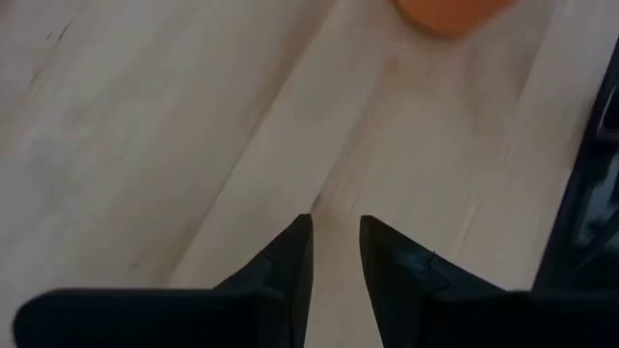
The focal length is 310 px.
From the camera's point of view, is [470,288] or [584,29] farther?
[584,29]

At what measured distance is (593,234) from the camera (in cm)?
20.1

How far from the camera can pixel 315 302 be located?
17.0 centimetres

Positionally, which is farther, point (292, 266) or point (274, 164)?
point (274, 164)

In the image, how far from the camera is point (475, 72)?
20.7cm

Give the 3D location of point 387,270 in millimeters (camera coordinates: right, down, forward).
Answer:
(19, 24, 80)

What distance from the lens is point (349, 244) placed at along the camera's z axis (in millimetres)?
177

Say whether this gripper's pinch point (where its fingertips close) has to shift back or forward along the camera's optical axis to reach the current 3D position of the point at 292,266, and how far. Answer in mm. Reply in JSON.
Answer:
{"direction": "back", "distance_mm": 42}

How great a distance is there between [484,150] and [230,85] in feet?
0.53

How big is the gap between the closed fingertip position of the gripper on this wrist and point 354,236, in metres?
0.07

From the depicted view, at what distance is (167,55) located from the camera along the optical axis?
0.543 feet

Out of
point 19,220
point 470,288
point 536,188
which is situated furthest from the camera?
point 536,188

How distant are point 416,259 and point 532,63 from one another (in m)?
0.22

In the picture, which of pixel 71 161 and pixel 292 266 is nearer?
pixel 292 266

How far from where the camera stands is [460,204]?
0.20 metres

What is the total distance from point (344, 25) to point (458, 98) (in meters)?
0.09

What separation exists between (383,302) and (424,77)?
15.9cm

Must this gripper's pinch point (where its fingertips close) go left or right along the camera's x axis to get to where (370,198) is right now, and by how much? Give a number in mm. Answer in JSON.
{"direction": "right", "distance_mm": 24}

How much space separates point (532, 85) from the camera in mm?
216

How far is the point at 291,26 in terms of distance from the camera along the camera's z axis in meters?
0.18

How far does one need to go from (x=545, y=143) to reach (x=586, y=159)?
3.0 cm

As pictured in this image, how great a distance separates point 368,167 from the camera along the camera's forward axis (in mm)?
184

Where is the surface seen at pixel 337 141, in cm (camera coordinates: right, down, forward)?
(1.5, -2.1, 18.1)

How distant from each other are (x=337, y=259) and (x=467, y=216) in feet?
0.29

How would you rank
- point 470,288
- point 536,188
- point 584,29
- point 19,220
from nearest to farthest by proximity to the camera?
point 470,288 < point 19,220 < point 536,188 < point 584,29

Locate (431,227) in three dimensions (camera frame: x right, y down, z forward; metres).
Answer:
(0.073, 0.030, 0.189)

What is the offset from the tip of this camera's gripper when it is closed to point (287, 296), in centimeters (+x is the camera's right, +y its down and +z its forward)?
(-1.4, 0.3, -5.3)
